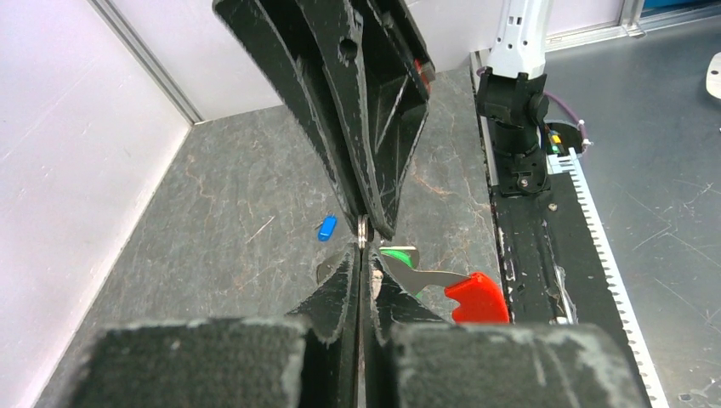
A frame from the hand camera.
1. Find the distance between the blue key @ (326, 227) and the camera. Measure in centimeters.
60.2 centimeters.
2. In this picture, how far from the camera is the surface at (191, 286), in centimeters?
61.3 centimeters.
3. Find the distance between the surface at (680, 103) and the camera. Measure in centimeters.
55.7 centimeters.
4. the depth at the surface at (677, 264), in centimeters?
42.0 centimeters.
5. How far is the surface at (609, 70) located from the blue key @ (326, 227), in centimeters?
56.6 centimeters.
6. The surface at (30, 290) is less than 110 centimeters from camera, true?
Yes.
